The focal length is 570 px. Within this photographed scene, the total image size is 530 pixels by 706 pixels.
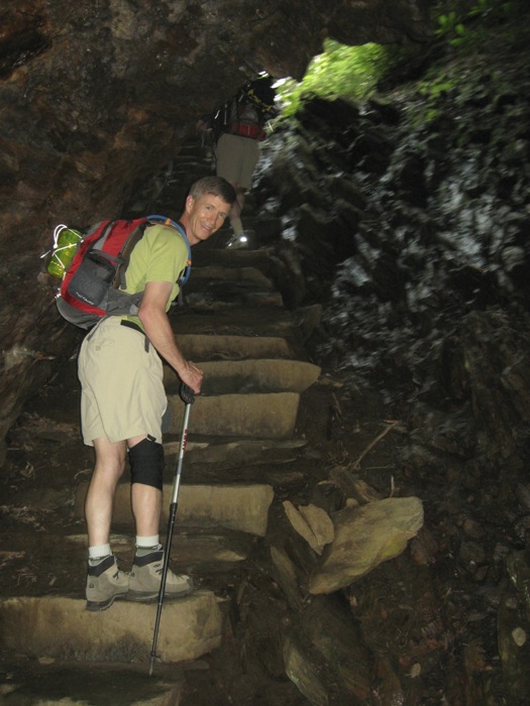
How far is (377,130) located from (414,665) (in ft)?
25.3

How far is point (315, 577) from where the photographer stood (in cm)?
388

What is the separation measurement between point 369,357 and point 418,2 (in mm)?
3357

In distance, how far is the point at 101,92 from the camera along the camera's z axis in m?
4.27

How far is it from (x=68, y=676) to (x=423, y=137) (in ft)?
25.7

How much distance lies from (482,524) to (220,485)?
1902mm

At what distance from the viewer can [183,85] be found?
4.69 metres

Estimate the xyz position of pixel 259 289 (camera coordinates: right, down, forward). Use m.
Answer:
(-0.06, -0.78, 6.99)

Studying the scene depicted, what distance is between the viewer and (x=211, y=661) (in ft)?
11.1

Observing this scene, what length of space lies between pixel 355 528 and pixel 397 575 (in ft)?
1.34

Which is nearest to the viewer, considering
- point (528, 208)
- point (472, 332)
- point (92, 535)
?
point (92, 535)

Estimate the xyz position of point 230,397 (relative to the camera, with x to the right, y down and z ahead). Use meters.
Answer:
(-0.31, 0.40, 5.04)

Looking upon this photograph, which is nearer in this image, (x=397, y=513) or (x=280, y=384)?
(x=397, y=513)

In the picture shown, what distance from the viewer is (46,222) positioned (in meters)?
4.41

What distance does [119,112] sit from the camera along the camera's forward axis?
4512 millimetres

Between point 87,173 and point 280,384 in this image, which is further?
point 280,384

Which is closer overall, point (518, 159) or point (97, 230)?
point (97, 230)

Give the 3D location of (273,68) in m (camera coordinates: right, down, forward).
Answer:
(0.07, -2.43, 4.83)

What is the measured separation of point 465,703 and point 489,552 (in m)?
0.96

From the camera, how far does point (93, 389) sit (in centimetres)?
328

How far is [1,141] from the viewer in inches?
150

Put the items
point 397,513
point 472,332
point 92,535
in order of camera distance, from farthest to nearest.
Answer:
point 472,332 > point 397,513 > point 92,535

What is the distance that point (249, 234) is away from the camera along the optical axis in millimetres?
7781
